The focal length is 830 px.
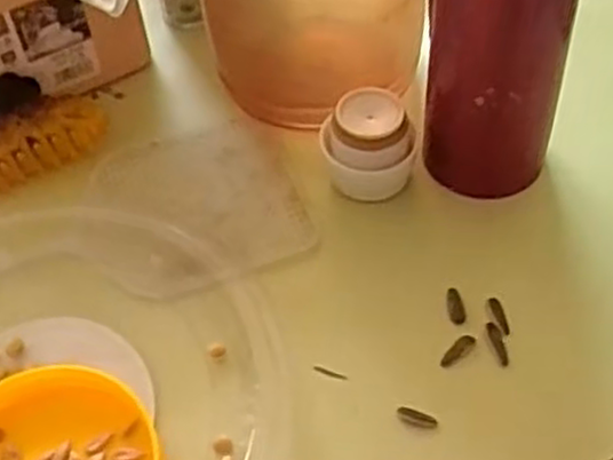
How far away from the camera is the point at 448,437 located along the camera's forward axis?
0.372 m

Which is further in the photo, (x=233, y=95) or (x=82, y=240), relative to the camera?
(x=233, y=95)

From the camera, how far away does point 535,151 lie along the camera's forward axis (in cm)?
43.9

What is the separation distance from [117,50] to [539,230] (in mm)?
286

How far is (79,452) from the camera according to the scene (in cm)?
36.7

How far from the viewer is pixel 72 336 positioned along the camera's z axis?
0.416 meters

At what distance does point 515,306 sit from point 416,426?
8.0 centimetres

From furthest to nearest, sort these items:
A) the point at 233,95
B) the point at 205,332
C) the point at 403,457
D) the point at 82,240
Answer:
1. the point at 233,95
2. the point at 82,240
3. the point at 205,332
4. the point at 403,457

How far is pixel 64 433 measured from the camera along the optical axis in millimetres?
375

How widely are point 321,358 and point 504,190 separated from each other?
0.139 meters

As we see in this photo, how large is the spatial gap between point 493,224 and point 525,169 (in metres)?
0.035

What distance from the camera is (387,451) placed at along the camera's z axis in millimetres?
371

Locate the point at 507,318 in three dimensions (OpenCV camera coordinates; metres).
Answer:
(0.098, 0.043, 0.406)

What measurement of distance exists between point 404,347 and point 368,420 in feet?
0.137

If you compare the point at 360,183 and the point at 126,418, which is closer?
the point at 126,418

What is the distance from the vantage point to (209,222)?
45.4cm

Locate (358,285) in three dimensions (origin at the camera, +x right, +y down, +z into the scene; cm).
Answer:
(2.7, 2.8, 42.5)

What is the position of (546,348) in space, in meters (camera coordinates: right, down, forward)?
(0.113, 0.056, 0.391)

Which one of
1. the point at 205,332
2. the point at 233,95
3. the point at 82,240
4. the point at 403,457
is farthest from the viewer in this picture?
the point at 233,95

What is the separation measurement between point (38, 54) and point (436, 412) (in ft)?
1.008

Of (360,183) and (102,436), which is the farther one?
(360,183)

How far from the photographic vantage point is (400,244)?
0.442 meters

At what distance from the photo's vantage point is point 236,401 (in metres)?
0.388
